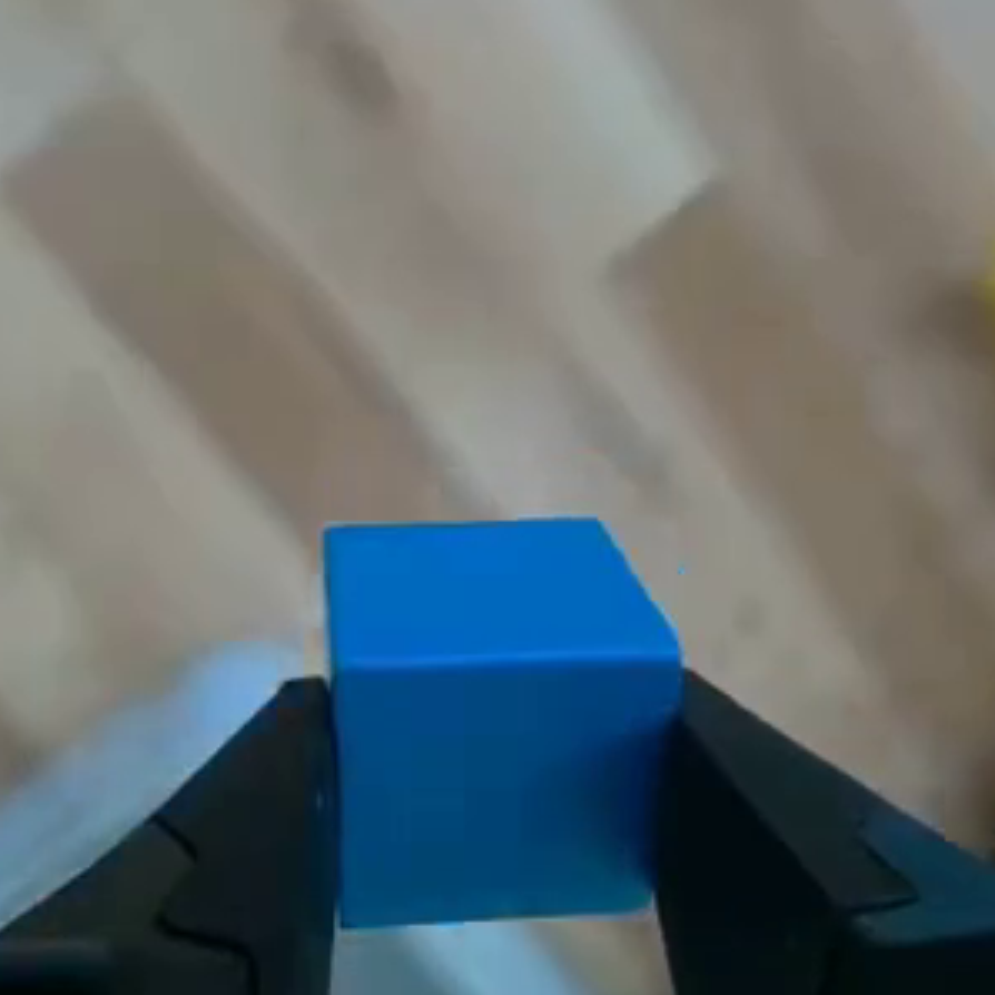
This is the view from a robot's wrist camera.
What distance separates the small blue cube from the camera?
A: 3.7 in
B: 8.0 in
C: 1.8 in

A

For a two-finger grasp, how wide is the small blue cube?
A: 0.7 in
B: 1.2 in

B

